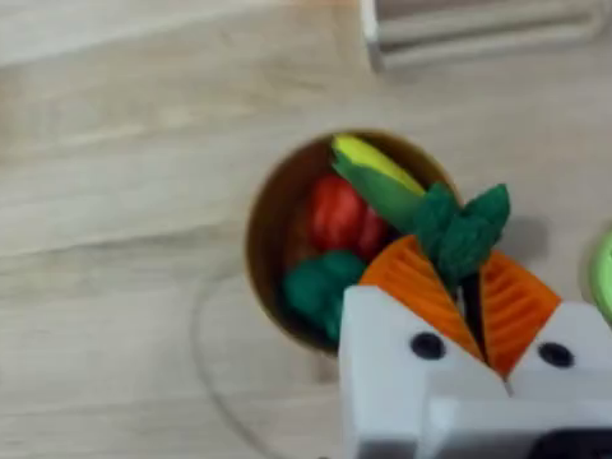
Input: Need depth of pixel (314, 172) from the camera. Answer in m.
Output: 0.33 m.
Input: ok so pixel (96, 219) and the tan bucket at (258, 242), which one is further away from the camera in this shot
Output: Pixel (96, 219).
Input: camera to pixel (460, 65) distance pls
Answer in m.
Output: 0.38 m.
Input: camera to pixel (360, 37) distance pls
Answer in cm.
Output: 40 cm.
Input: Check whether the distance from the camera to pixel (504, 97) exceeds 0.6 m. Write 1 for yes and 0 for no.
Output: 0
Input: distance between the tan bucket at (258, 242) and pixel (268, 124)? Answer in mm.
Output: 139 mm.
